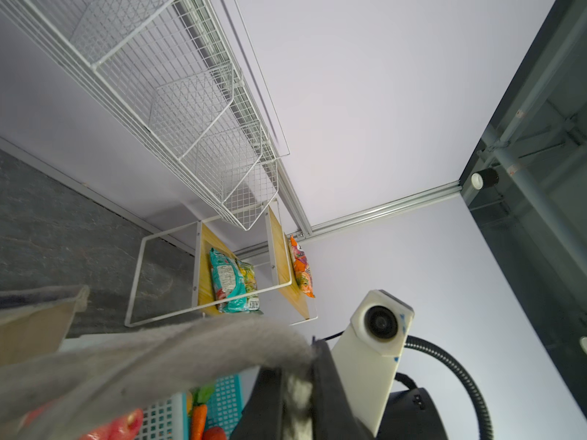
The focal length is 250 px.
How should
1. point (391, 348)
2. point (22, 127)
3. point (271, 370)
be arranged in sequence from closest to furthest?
point (271, 370)
point (391, 348)
point (22, 127)

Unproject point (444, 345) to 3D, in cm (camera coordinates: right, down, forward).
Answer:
(45.1, 35.0, 74.7)

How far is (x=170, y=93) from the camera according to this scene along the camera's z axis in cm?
40.0

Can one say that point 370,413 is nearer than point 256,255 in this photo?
Yes

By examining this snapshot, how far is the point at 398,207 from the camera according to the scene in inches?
35.19

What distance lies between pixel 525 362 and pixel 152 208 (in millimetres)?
1089

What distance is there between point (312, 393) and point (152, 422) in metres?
0.54

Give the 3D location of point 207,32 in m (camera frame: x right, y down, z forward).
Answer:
(-0.113, -0.231, 0.321)

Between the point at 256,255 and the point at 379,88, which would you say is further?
the point at 256,255

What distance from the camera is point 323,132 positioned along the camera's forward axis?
0.52 m

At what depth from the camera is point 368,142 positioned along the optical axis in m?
0.59

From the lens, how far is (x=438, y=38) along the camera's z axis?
16.20 inches

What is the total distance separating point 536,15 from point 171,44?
24.22 inches

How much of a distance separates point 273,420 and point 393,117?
0.58 metres

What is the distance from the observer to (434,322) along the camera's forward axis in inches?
30.29

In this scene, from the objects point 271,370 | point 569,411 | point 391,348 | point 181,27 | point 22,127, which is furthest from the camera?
point 569,411

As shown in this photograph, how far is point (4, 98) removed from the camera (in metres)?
0.36

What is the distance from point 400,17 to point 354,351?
431mm

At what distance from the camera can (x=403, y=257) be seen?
854 millimetres

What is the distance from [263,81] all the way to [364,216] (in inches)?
24.74

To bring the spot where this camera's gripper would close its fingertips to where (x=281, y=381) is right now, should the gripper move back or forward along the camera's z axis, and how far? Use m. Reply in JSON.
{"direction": "back", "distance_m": 0.019}

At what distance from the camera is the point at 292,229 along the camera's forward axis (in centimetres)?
90.5

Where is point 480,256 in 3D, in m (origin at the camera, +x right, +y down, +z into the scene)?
(0.603, 0.111, 0.805)

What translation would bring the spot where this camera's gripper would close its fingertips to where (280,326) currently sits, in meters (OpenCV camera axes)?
(-0.003, -0.016, -0.009)

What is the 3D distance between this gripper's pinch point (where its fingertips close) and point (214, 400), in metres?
0.73

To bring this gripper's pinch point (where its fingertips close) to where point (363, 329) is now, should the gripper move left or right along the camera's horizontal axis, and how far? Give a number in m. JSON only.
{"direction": "right", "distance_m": 0.049}

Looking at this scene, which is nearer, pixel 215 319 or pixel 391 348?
pixel 215 319
